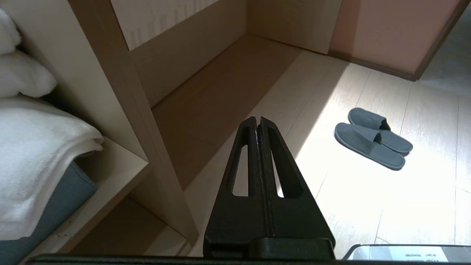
the grey slipper @ (360, 138) grip opening ... 10.6 cm
sensor-to-grey slipper @ (360, 138) distance ... 90.5 cm
